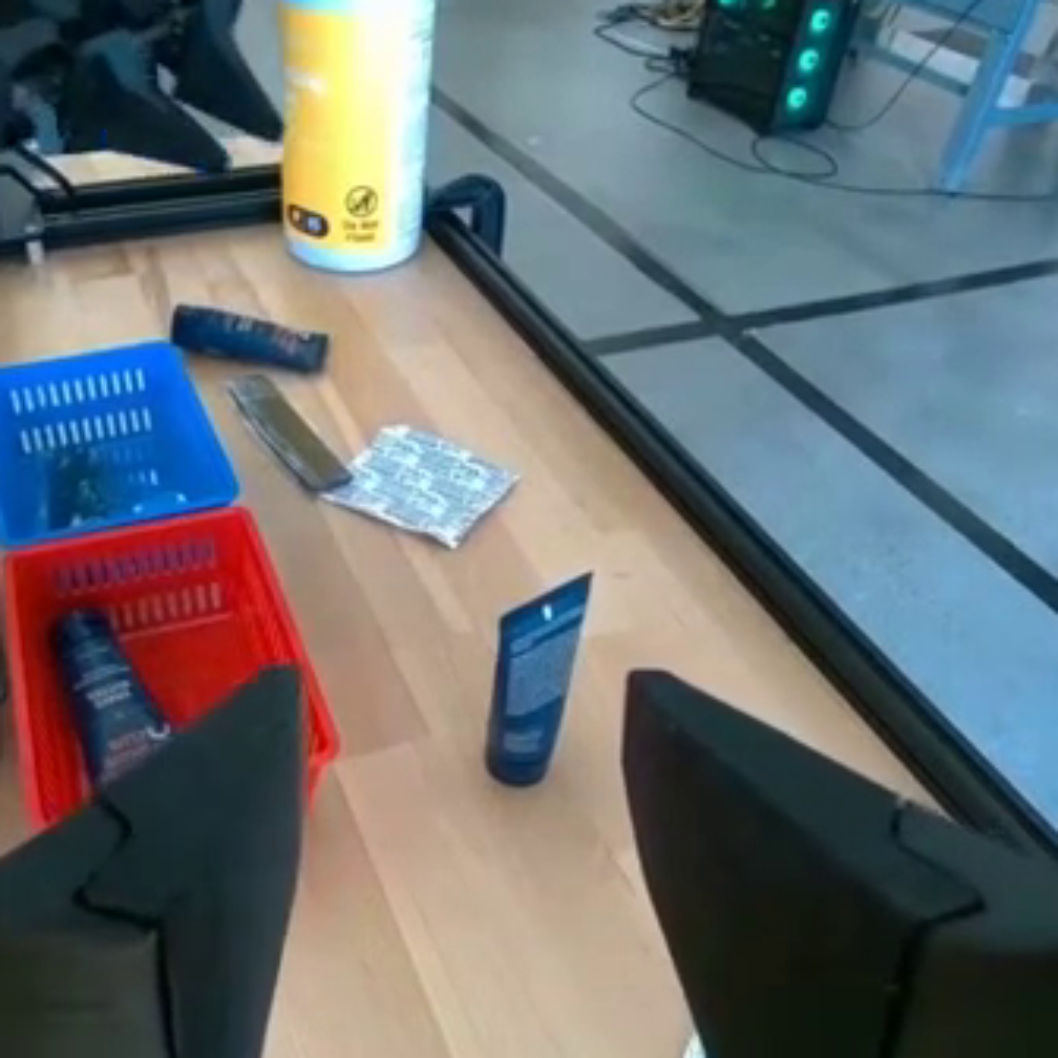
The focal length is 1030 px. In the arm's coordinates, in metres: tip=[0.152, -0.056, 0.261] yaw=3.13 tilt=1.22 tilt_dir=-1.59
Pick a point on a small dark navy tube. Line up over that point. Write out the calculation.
Small dark navy tube: at (543, 625)
Where the gripper would land: below the image
Gap right in the image ≈ 0.055 m
Gap up in the image ≈ 0.199 m
Image right, in the arm's axes = (cos(yaw), sin(yaw)) = (cos(3.13), sin(3.13)) = (-1.000, 0.012)
Image up, in the arm's axes = (-sin(yaw), cos(yaw)) = (-0.012, -1.000)
Move = gap right × image right + gap up × image up = 0.055 × (-1.000, 0.012) + 0.199 × (-0.012, -1.000) = (-0.057, -0.198) m
Goal = tip + move = (0.152, -0.056) + (-0.057, -0.198) = (0.095, -0.254) m
Length of the move = √((-0.057)² + (-0.198)²) = 0.206 m
Lined up already (within 0.02 m)? 0.206 ≥ 0.02, so no
